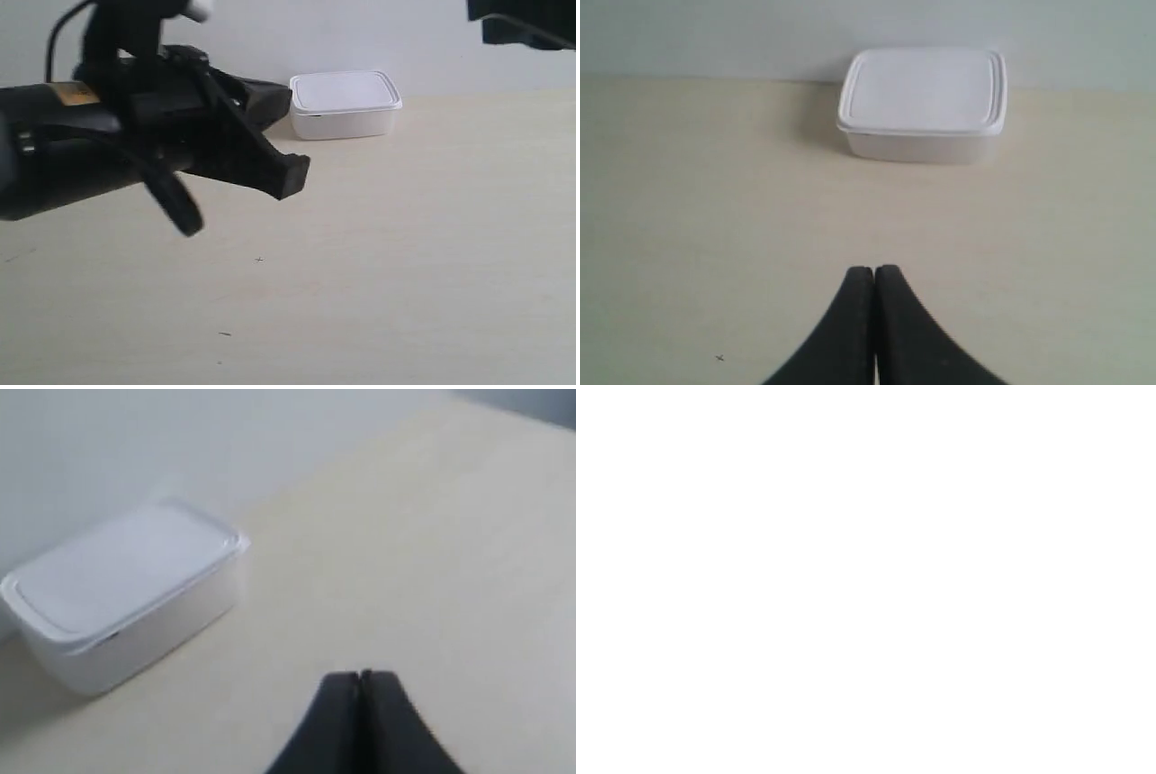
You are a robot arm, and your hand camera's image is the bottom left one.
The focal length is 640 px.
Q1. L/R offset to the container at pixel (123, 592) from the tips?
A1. left: 7.4 inches

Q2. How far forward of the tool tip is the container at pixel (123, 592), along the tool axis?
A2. about 14.8 inches

